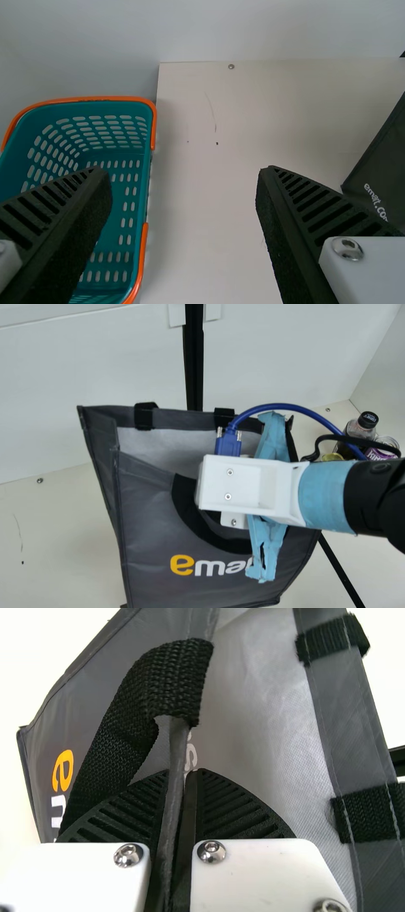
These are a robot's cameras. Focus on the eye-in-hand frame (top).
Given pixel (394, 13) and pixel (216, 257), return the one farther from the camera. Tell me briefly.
pixel (394, 13)
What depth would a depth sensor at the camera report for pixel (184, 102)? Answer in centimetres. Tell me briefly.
Close to 56.0 cm.
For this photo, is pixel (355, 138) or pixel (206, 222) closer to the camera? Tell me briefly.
Closer: pixel (206, 222)
